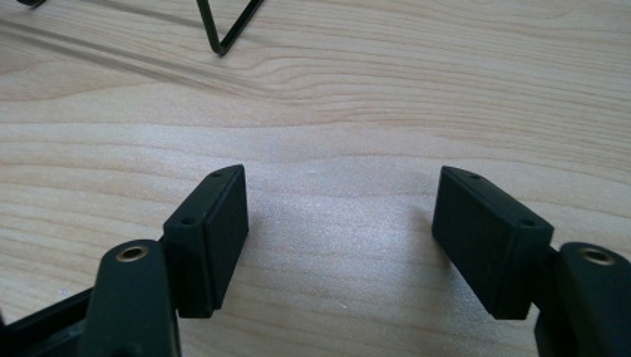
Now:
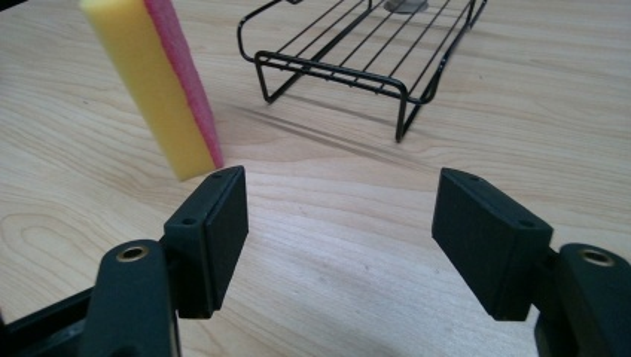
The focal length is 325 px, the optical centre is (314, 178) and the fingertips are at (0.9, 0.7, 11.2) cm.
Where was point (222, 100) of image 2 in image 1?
out of view
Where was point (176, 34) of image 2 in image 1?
out of view
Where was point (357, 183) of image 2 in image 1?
[151, 125]
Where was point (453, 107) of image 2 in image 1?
[305, 1]
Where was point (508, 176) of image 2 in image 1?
[366, 94]
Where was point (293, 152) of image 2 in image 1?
[58, 83]
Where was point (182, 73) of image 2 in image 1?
out of view
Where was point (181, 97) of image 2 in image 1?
out of view
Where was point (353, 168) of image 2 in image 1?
[148, 102]
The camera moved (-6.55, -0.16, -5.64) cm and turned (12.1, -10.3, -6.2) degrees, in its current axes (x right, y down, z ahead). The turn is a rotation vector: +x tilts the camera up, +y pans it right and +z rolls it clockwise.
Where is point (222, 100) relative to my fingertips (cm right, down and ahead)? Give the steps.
In image 1: out of view, so can't triangulate
Depth ≈ 26.6 cm
Right of the camera = (x - centre x) · depth / focal length = (222 - 314) · 26.6 / 325 = -7.5 cm
Down from the camera = (y - centre y) · depth / focal length = (100 - 178) · 26.6 / 325 = -6.4 cm
From the fingertips = (right, down, depth) - fingertips = (-7.5, -6.4, 26.6) - (0.9, 0.7, 11.2) = (-8.4, -7.1, 15.4) cm
Between the fingers? no
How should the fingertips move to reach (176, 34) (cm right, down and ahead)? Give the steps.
In image 1: out of view, so can't triangulate
Depth ≈ 15.8 cm
Right of the camera = (x - centre x) · depth / focal length = (176 - 314) · 15.8 / 325 = -6.7 cm
Down from the camera = (y - centre y) · depth / focal length = (34 - 178) · 15.8 / 325 = -7.0 cm
From the fingertips = (right, down, depth) - fingertips = (-6.7, -7.0, 15.8) - (0.9, 0.7, 11.2) = (-7.6, -7.7, 4.6) cm
Between the fingers? no
